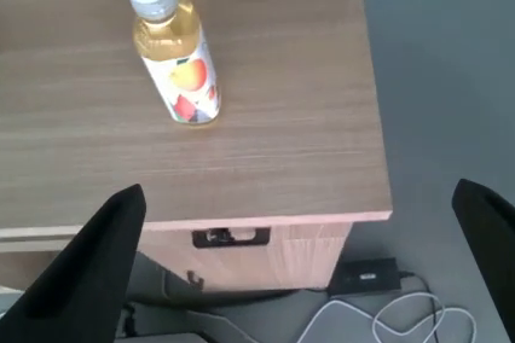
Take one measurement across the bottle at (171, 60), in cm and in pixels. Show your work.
True size ≈ 6.4 cm
Opposite edges: (147, 68), (207, 50)
Size in pixels = √((207 − 147)² + (68 − 50)²) = 63 px
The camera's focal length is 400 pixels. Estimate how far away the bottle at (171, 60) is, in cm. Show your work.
Distance from the camera = focal length × true size ÷ size in pixels = 400 × 6.4 ÷ 63 = 40.6 cm
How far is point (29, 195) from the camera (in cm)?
47.9
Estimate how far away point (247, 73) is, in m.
0.53
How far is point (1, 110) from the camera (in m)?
0.52
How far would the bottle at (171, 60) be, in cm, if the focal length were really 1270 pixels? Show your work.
Distance from the camera = focal length × true size ÷ size in pixels = 1270 × 6.4 ÷ 63 = 129.0 cm
